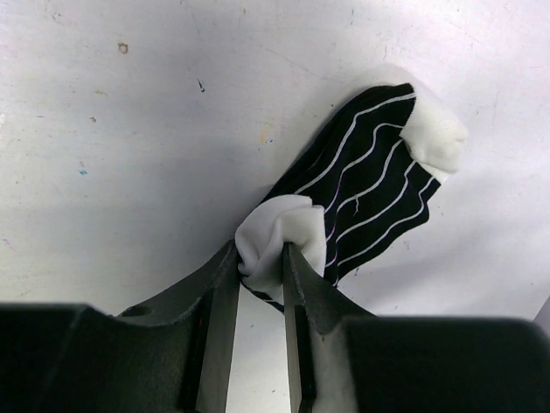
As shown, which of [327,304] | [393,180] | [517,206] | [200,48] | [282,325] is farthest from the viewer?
[517,206]

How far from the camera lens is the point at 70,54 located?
0.094 m

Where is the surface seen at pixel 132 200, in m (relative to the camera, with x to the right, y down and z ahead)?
(-0.051, -0.002, 0.121)

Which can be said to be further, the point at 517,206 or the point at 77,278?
the point at 517,206

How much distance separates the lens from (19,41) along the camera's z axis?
0.287 ft

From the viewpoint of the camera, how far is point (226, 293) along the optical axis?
0.112 meters

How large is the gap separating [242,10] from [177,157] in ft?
0.175

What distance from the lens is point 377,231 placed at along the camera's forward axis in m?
0.177

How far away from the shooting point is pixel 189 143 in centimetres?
12.2

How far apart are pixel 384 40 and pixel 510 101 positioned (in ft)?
0.410

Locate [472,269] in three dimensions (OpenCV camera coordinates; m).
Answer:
(0.178, 0.056, 0.305)

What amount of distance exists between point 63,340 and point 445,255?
281mm

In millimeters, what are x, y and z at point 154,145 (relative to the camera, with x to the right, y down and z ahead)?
(-41, -21, 116)

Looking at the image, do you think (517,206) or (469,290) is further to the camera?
(469,290)

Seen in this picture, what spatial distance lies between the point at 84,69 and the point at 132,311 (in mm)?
71

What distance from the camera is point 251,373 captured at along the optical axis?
0.667 ft

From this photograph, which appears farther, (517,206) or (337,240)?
(517,206)

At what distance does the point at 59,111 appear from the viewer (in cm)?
9.8

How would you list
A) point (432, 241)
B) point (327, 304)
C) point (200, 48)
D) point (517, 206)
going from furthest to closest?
point (517, 206), point (432, 241), point (200, 48), point (327, 304)

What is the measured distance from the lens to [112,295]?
13.3cm

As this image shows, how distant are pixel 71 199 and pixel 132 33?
5.5 cm

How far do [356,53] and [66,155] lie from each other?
11.5 cm

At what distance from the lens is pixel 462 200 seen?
24.0 cm
